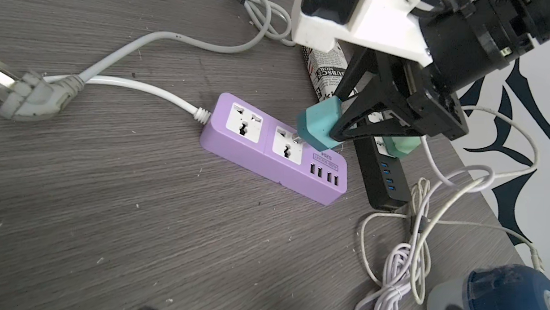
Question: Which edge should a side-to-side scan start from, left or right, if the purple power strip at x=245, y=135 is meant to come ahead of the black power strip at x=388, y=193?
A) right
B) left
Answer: B

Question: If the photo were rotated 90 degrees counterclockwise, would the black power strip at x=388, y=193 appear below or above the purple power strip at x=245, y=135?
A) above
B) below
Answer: A

